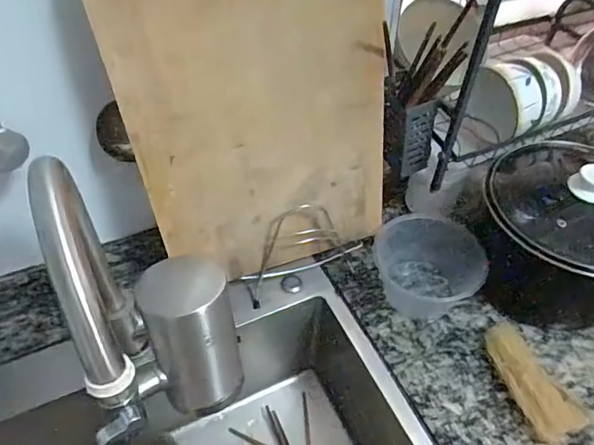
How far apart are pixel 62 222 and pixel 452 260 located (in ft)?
1.681

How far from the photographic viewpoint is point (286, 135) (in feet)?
1.789

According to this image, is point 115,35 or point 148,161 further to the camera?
point 148,161

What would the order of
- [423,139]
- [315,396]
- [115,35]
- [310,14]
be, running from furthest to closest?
[315,396] > [423,139] > [310,14] > [115,35]

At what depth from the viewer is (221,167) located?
530 mm

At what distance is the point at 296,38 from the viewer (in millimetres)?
496

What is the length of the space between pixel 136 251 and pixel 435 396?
427 mm

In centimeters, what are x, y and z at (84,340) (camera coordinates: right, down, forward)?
(-12.6, 7.0, 29.9)

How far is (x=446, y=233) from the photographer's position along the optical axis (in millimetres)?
672

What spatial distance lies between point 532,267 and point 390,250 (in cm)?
18.5

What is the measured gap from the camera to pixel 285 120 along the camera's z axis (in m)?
0.537

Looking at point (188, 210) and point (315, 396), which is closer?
point (188, 210)

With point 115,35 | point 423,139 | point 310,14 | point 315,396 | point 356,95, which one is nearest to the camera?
point 115,35

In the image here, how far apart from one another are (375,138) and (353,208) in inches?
3.71

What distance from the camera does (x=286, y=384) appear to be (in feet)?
2.581

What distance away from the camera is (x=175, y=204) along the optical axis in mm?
537

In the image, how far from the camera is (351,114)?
556 millimetres

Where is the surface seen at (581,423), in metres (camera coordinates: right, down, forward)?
(0.310, 0.219, 0.526)

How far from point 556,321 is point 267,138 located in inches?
16.96

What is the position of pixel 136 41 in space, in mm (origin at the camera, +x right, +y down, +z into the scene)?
(-139, -158, 435)

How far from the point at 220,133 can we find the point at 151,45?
107 mm

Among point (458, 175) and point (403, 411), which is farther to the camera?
point (458, 175)

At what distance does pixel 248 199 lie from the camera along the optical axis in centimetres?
56.0
